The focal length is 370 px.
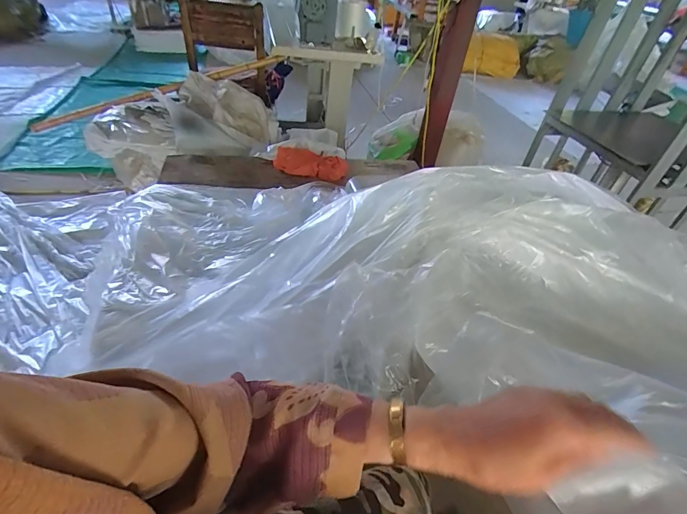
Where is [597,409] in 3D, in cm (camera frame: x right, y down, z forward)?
(19.2, 11.5, 28.1)

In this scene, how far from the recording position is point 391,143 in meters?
2.166

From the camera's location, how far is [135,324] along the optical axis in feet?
2.486

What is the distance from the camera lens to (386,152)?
7.186ft

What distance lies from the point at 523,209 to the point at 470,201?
7.1 centimetres

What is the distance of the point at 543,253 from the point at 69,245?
6.033 feet

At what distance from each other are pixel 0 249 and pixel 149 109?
2.818 ft

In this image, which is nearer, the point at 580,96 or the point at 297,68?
the point at 580,96

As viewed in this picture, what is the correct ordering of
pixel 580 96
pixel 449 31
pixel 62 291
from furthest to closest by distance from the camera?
pixel 580 96 > pixel 449 31 > pixel 62 291

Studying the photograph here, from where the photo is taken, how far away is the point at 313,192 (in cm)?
121.6

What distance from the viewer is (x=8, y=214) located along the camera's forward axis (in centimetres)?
174.6

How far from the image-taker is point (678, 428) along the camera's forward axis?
329mm

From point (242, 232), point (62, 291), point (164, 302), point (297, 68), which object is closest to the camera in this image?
point (164, 302)

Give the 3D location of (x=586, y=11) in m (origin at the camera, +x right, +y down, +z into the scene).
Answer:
(1.178, -1.190, 1.798)

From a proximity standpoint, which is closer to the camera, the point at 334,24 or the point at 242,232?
the point at 242,232

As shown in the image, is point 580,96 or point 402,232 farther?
point 580,96

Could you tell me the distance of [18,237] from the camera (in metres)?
1.611

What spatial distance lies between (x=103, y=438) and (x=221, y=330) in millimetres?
316

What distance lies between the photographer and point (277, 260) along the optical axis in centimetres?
67.4

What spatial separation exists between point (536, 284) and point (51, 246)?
1867 mm

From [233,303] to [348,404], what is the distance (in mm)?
414

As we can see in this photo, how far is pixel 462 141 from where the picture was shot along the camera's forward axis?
208.0cm

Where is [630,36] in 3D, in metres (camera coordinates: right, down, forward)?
(1.422, -1.095, 1.845)
